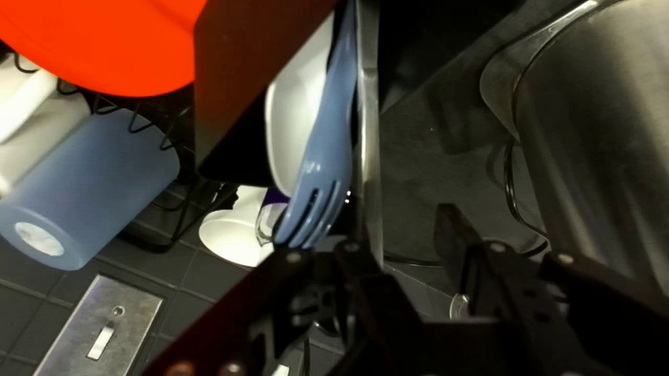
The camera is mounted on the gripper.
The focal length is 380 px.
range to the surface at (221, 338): 8.5 cm
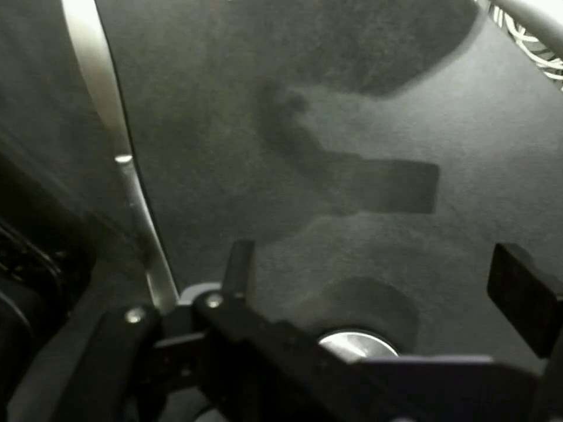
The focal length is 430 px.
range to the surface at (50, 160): 24.5 cm
